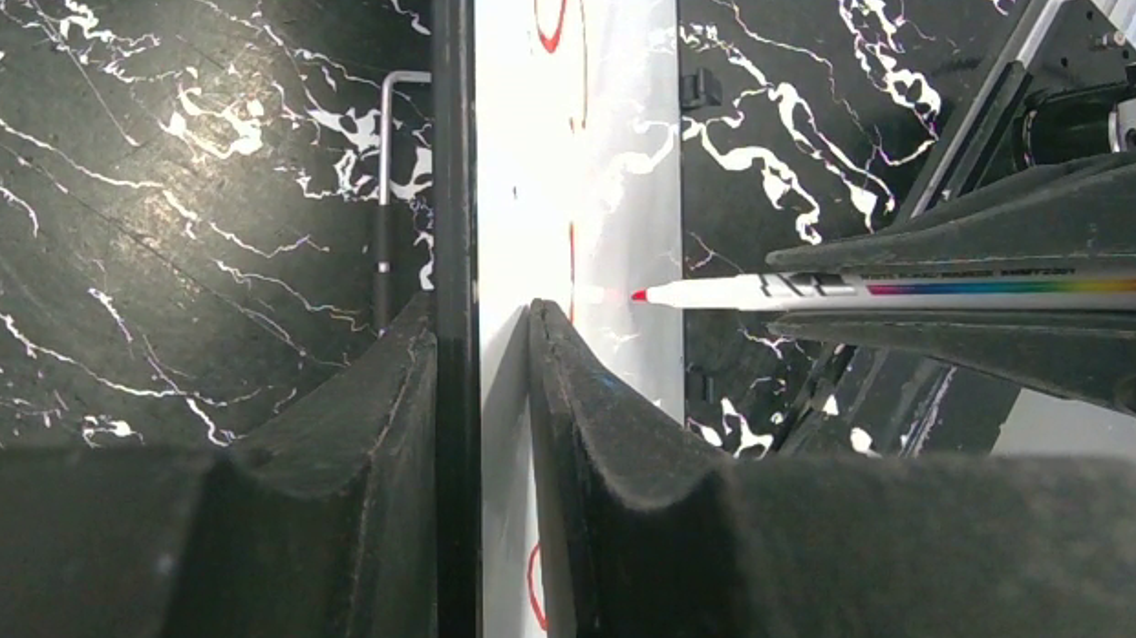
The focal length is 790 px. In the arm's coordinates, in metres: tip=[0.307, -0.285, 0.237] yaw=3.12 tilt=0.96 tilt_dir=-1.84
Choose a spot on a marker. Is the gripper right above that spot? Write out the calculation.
Marker: pixel (1118, 287)
Where the gripper would land: (331, 276)
Gap right in the picture ≈ 0.115 m
Gap up in the picture ≈ 0.003 m
Picture right, in the arm's axes = (cos(yaw), sin(yaw)) = (cos(3.12), sin(3.12)) = (-1.000, 0.022)
Picture up, in the arm's axes = (-sin(yaw), cos(yaw)) = (-0.022, -1.000)
Move = gap right * picture right + gap up * picture up = 0.115 * (-1.000, 0.022) + 0.003 * (-0.022, -1.000) = (-0.115, 0.000) m
New position = tip + move = (0.307, -0.285) + (-0.115, 0.000) = (0.192, -0.285) m
Distance to move = sqrt((-0.115)^2 + 0.000^2) = 0.115 m
Lined up (within 0.02 m)? 0.115 >= 0.02, so no
